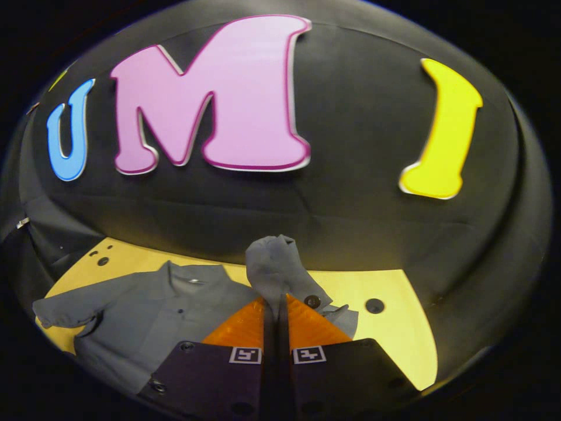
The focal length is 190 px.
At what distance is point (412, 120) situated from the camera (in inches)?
5.99

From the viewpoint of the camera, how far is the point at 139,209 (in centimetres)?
28.4

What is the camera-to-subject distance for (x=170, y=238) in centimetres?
34.3

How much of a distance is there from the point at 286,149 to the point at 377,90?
13.2 cm

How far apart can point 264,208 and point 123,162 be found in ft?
0.80

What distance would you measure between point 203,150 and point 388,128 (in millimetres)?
218

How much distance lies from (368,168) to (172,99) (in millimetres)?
250

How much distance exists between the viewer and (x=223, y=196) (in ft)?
0.83

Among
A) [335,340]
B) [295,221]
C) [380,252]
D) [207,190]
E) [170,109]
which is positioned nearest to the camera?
[335,340]

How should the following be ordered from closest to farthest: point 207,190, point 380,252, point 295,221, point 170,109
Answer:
point 170,109 → point 207,190 → point 295,221 → point 380,252

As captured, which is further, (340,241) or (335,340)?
(340,241)

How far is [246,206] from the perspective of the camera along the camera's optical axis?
0.27m

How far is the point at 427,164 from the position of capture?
0.19 metres

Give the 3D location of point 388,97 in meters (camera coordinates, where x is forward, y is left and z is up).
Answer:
(0.140, -0.118, 0.137)

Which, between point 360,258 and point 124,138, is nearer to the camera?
point 124,138

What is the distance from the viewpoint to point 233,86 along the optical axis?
14.4 cm

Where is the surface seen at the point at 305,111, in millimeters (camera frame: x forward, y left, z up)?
(165, -26, 114)

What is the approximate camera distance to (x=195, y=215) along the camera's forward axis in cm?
28.8

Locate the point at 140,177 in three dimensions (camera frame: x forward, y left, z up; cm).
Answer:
(22.9, 21.8, 6.1)

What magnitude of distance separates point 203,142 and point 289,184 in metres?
0.12

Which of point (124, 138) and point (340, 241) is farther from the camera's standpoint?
point (340, 241)

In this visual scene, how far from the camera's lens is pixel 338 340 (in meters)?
0.07

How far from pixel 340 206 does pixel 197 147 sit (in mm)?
210
